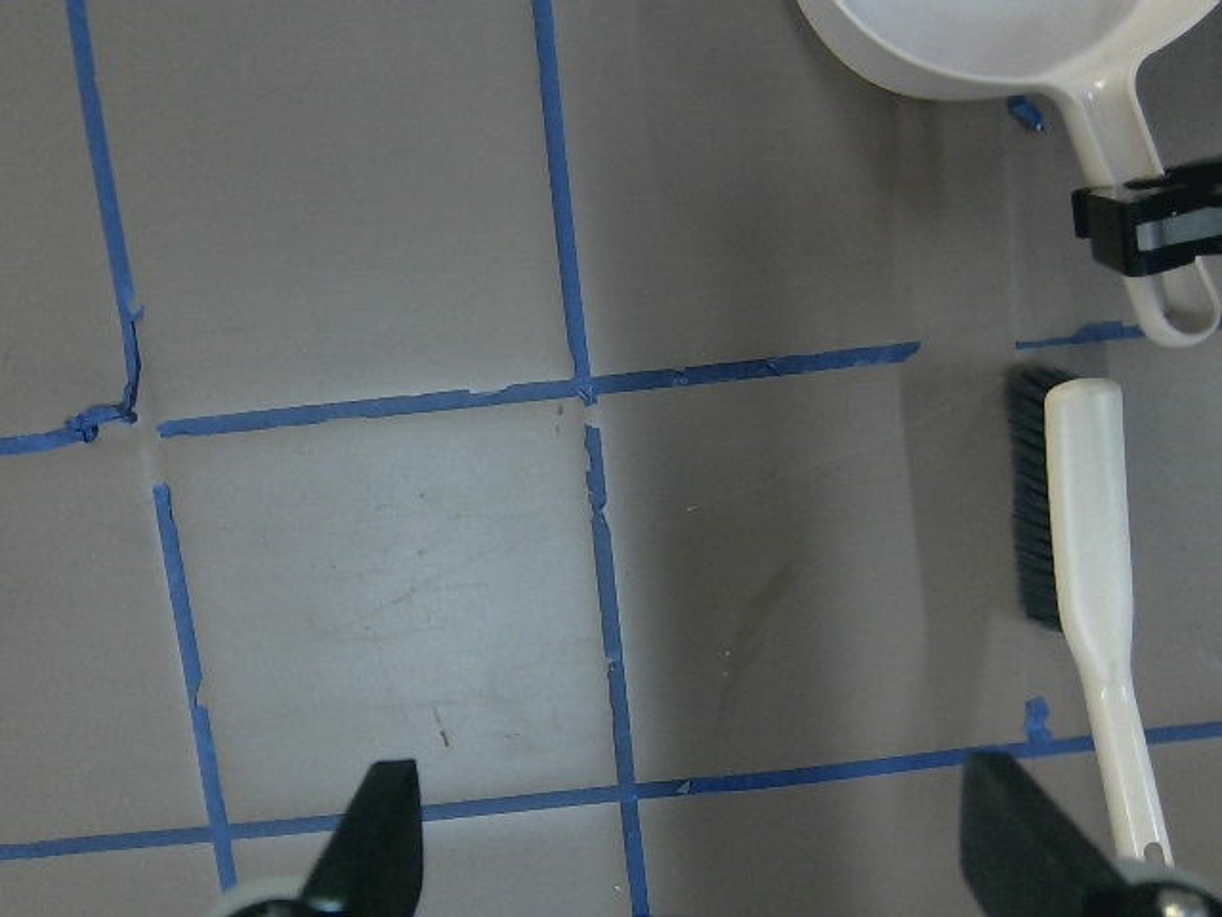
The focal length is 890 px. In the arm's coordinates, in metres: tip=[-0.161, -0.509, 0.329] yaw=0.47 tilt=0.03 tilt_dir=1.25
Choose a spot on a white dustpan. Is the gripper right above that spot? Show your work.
White dustpan: pixel (1075, 52)
Where the gripper would land: (632, 507)
Gap right in the image ≈ 0.229 m
Gap up in the image ≈ 0.232 m
Image right, in the arm's axes = (cos(yaw), sin(yaw)) = (cos(0.47), sin(0.47)) = (0.892, 0.453)
Image up, in the arm's axes = (-sin(yaw), cos(yaw)) = (-0.453, 0.892)
Move = gap right × image right + gap up × image up = 0.229 × (0.892, 0.453) + 0.232 × (-0.453, 0.892) = (0.099, 0.311) m
New position = tip + move = (-0.161, -0.509) + (0.099, 0.311) = (-0.062, -0.198) m
Distance to move = √(0.099² + 0.311²) = 0.326 m
Lined up (within 0.02 m)? 0.326 ≥ 0.02, so no
